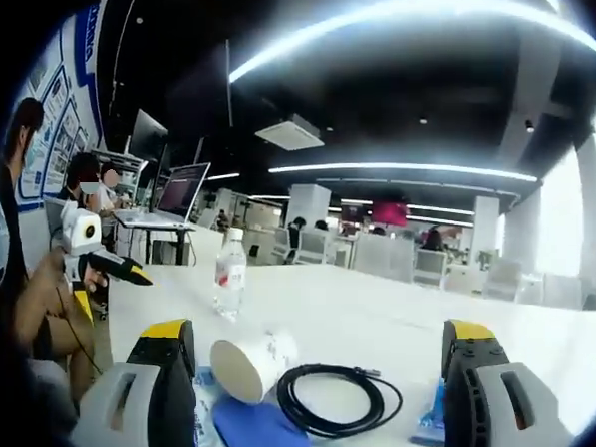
Input: Straight-line distance, the spot at pixel (327,238) to the spot at pixel (394,377), in centimeters? Reply in plain English.
Output: Straight-line distance, the spot at pixel (327,238) to the spot at pixel (394,377): 311 cm.
Input: distance from camera to the spot at pixel (357,300), in centimeters? Use a full sentence.
Output: In camera coordinates, the spot at pixel (357,300) has a depth of 63 cm.
Input: Is the distance from the camera to the spot at pixel (319,162) smaller than the distance from the camera to the spot at pixel (394,377)? Return a boolean.
Output: False
